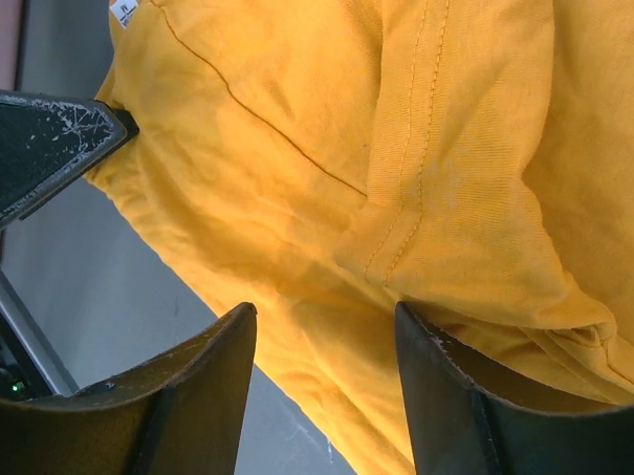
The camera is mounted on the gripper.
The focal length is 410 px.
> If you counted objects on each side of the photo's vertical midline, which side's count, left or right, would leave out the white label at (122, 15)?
Right
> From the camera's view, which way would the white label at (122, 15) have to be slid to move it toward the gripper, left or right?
Right
